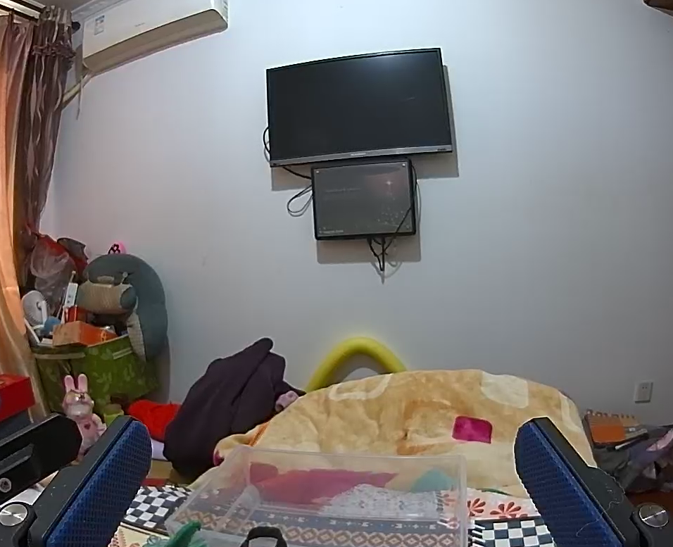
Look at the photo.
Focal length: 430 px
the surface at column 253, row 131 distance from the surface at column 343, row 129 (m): 0.42
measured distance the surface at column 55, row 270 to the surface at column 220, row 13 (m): 1.47
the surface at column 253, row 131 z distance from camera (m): 1.81
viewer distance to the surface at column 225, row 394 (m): 1.06
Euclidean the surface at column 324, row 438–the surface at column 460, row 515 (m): 0.62
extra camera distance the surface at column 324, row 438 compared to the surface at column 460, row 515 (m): 0.58
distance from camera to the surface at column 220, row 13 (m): 1.72
